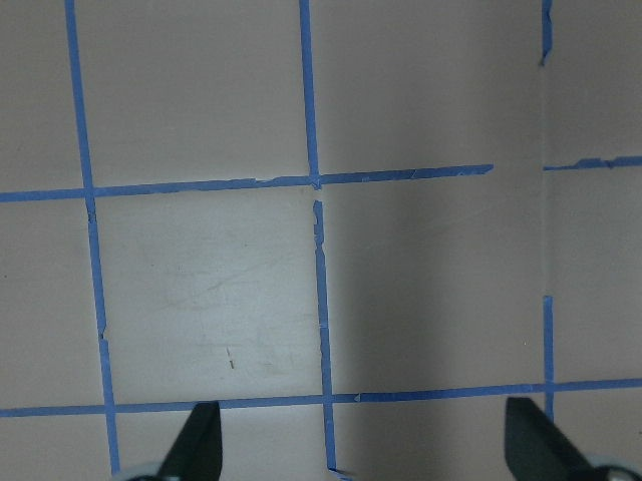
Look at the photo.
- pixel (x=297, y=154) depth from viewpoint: 19.2 in.
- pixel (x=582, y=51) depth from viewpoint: 18.6 in.
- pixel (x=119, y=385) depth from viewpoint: 20.2 in.
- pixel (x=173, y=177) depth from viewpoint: 19.3 in.
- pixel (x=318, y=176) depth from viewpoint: 19.3 in.
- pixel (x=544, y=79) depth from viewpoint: 18.8 in.
